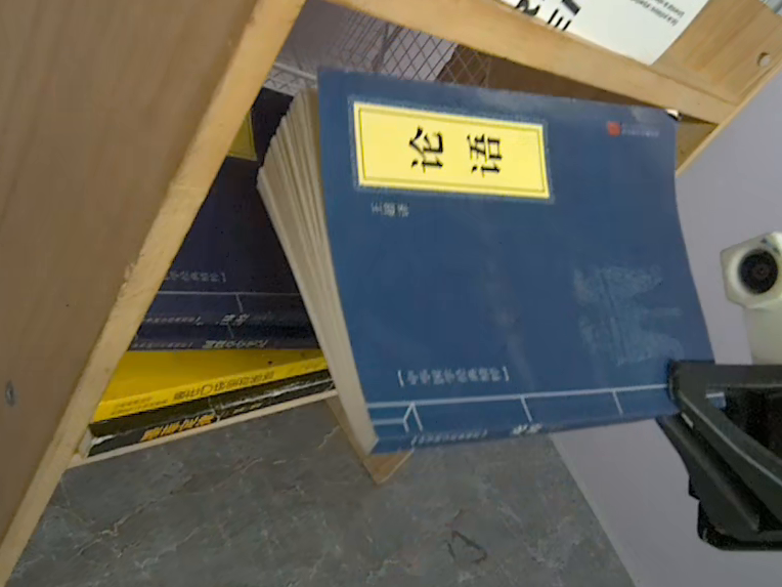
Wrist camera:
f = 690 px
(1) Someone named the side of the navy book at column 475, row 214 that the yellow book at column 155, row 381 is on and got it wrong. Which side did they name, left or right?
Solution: right
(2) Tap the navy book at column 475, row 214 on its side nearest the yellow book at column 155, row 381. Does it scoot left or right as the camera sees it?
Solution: right
